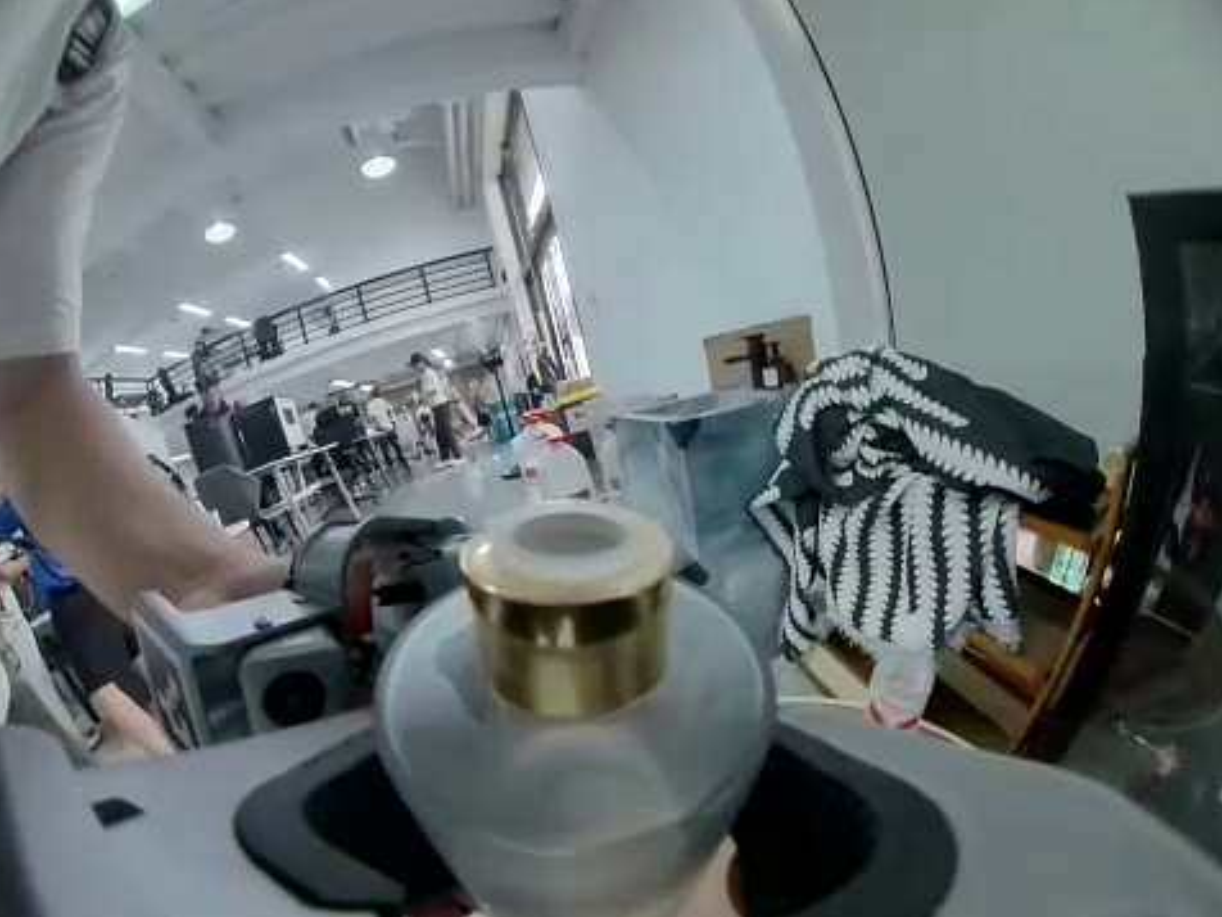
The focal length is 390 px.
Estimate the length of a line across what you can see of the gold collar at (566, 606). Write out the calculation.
True size ≈ 4.2 cm
Endpoints: (566, 502), (566, 717)
Apparent size = 717 − 502 = 215 px
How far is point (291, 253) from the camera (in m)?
4.73
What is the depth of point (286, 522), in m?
2.52
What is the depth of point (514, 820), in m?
0.06
